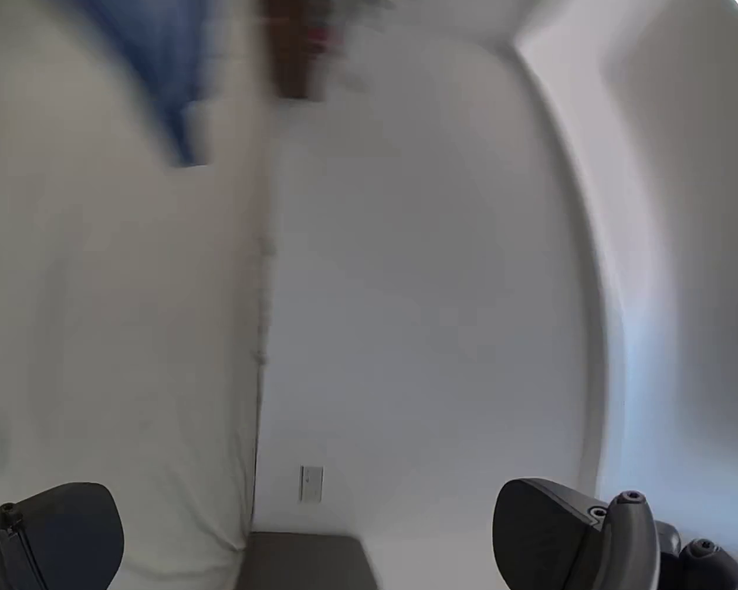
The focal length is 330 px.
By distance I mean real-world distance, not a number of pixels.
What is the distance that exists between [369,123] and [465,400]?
1.065 meters

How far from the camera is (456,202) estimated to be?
3.868 feet

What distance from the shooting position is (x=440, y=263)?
1.096 meters

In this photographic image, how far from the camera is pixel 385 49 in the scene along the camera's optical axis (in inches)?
53.76

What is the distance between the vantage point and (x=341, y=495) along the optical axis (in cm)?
84.1

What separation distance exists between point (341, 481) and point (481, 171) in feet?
3.960

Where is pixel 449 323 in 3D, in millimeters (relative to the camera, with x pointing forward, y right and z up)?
(1044, 258, -86)

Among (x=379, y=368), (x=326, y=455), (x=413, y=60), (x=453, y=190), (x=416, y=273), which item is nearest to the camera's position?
(x=326, y=455)

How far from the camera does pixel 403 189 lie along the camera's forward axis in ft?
3.794

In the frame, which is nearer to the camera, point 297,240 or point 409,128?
point 297,240

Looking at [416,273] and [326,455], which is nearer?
[326,455]

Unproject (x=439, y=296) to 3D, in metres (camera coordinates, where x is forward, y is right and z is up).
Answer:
(1.062, 0.226, -0.003)

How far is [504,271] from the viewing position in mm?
1137

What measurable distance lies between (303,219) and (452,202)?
1.773 feet

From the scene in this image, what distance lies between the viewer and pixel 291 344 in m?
0.934

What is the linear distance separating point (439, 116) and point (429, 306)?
83.2cm

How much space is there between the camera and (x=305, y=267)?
1.008 m

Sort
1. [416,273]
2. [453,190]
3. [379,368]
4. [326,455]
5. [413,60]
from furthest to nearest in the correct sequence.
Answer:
[413,60] → [453,190] → [416,273] → [379,368] → [326,455]

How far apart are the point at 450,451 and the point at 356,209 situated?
0.834 metres

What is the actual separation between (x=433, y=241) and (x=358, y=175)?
0.351 m

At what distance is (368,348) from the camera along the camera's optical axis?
97.5 centimetres

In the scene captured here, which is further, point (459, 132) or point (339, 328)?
point (459, 132)

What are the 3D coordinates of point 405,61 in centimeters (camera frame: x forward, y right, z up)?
(135.7, 21.7, 110.8)
